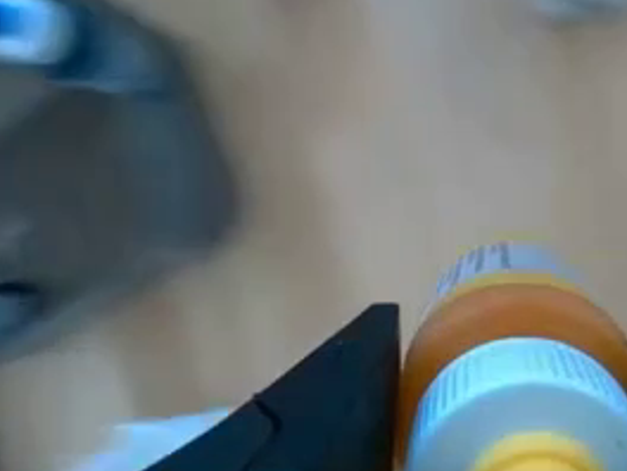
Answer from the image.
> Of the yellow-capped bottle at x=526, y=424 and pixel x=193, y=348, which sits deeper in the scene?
pixel x=193, y=348
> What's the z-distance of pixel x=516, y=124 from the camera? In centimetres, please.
33.6
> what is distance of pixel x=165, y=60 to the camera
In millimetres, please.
386
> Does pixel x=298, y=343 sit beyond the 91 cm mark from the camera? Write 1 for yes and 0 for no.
0
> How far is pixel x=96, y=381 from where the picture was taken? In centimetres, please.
43.8
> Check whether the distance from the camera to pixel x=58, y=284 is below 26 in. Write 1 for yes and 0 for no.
1
